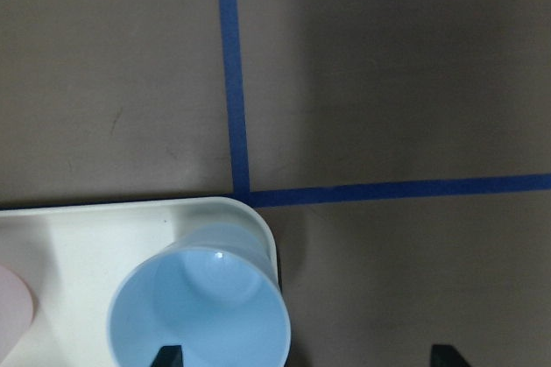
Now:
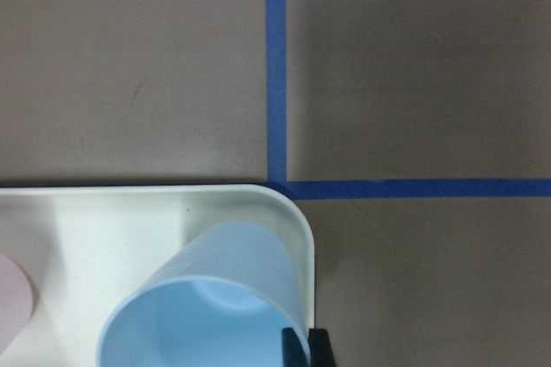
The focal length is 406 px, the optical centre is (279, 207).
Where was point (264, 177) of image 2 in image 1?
[231, 189]
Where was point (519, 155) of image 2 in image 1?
[452, 159]
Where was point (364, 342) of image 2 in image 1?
[328, 330]
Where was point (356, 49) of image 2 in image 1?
[303, 75]
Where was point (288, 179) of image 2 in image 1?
[251, 189]
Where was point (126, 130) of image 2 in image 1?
[107, 154]
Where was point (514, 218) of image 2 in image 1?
[452, 214]
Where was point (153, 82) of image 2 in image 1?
[129, 112]
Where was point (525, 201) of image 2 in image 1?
[460, 198]
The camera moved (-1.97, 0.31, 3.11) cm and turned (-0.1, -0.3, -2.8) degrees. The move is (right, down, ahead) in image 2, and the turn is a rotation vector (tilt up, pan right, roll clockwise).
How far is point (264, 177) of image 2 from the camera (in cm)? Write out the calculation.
Same point in image 1: (231, 189)
Lens distortion: small
With the camera's turn undone = (231, 189) rotated by (0.1, 0.3, 2.8) degrees = (234, 186)
Parallax in x = 234 - 264 = -30 px
Pixels from centre = 234 - 279 = -45 px
Depth = (focal length × move right - pixels from centre × move ahead) / parallax = (406 × (-1.97) - (-45) × 3.11) / (-30) = (-799.82 - (-139.95)) / (-30) = -659.87 / (-30) = 22.0 cm
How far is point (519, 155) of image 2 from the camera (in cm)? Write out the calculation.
Same point in image 1: (452, 159)
Lens distortion: small
With the camera's turn undone = (452, 159) rotated by (0.1, 0.3, 2.8) degrees = (457, 167)
Parallax in x = 457 - 519 = -62 px
Pixels from centre = 457 - 279 = 178 px
Depth = (focal length × move right - pixels from centre × move ahead) / parallax = (406 × (-1.97) - 178 × 3.11) / (-62) = (-799.82 - 553.58) / (-62) = -1353.4 / (-62) = 21.8 cm
